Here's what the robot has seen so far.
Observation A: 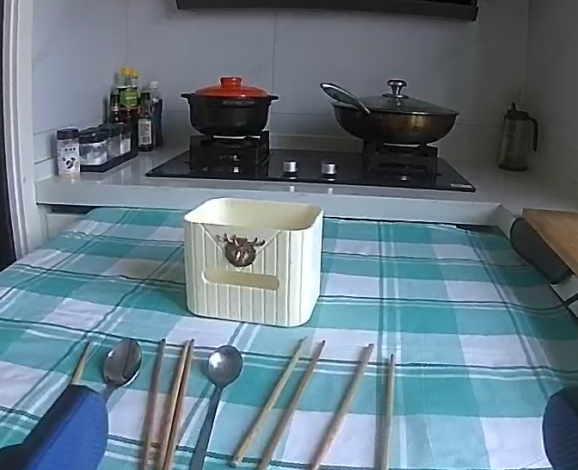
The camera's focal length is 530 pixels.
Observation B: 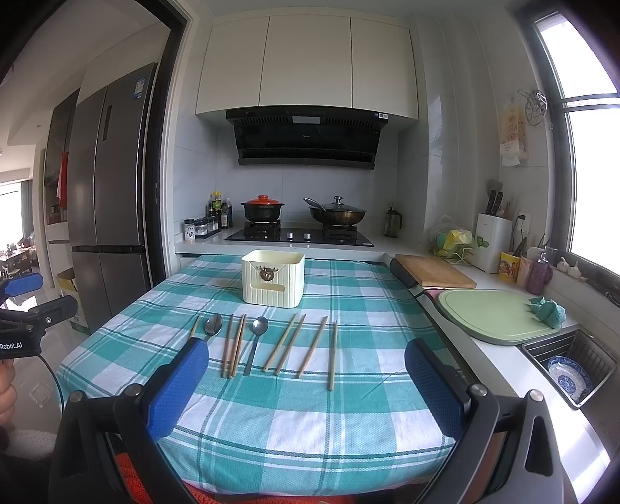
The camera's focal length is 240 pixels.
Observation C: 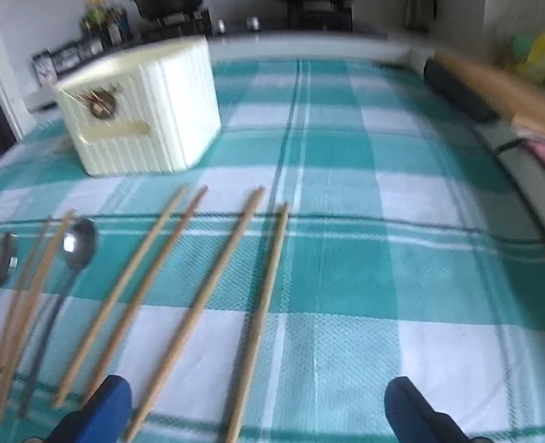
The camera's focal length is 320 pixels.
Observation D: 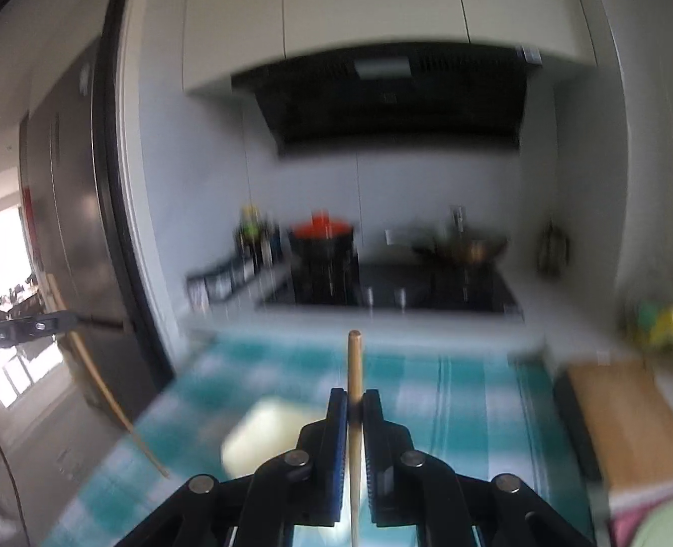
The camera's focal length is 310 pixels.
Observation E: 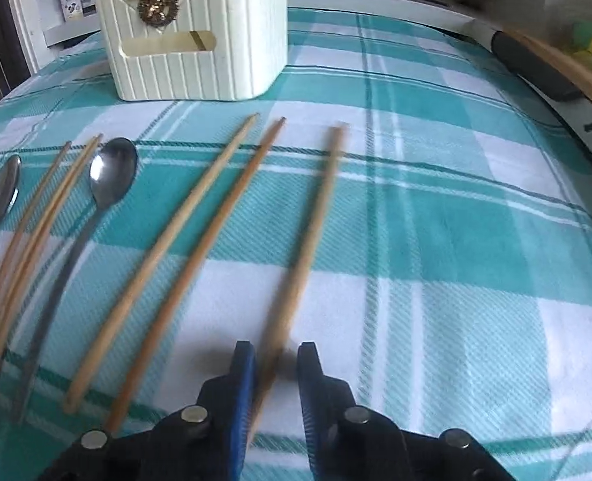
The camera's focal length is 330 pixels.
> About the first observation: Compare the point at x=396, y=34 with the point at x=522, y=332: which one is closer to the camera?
The point at x=522, y=332
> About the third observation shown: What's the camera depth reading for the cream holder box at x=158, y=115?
294 millimetres
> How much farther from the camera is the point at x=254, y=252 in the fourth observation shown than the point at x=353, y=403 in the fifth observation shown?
1110 millimetres
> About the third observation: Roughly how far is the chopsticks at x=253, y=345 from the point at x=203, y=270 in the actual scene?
75 millimetres
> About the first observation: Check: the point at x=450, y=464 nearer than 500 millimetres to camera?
Yes
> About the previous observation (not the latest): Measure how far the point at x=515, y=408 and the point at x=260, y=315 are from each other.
681 millimetres
